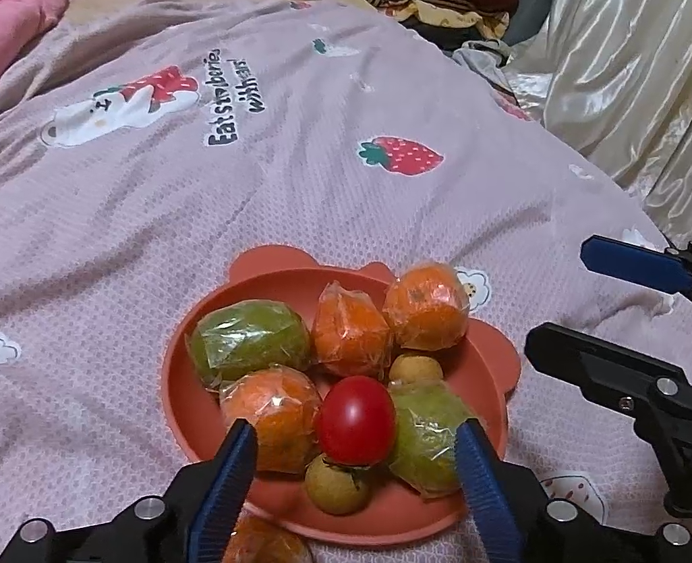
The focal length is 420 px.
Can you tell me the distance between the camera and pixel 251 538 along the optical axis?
11.9 centimetres

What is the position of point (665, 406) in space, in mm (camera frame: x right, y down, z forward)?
(87, 31, 85)

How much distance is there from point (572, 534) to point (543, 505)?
0.039 feet

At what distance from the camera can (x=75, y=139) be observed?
28.1 centimetres

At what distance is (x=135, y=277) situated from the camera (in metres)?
0.201

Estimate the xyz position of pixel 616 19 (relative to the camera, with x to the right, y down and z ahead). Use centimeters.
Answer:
(86.6, -89.7, 94.5)

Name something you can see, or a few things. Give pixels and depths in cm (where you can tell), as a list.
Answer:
- red tomato [356,421]: 13.7 cm
- orange-red plate [483,364]: 19.1 cm
- satin curtain [658,33]

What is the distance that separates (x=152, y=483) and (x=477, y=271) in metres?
0.213

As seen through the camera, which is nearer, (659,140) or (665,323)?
(665,323)

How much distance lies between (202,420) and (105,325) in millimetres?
72

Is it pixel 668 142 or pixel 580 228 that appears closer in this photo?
pixel 580 228

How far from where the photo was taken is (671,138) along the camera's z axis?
1018mm

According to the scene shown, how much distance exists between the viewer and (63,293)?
180 millimetres

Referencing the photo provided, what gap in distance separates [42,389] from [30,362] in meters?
0.020

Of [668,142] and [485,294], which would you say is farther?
[668,142]

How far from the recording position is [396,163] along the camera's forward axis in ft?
1.050

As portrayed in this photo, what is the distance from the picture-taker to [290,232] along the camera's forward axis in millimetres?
247

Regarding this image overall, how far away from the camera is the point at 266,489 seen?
149mm
